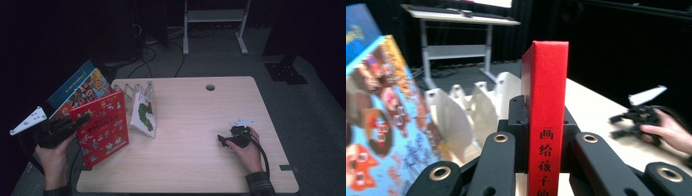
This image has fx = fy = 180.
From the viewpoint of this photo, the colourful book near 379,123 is 15 cm away.
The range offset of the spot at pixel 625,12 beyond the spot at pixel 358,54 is 119 cm.
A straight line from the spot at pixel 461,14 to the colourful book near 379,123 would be 184 cm long.
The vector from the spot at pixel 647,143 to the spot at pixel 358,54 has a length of 67 cm.
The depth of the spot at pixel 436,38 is 197 cm.
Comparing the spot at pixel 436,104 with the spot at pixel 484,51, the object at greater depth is the spot at pixel 484,51.
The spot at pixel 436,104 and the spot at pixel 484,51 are 214 cm apart.
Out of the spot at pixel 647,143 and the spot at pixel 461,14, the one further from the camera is the spot at pixel 461,14.
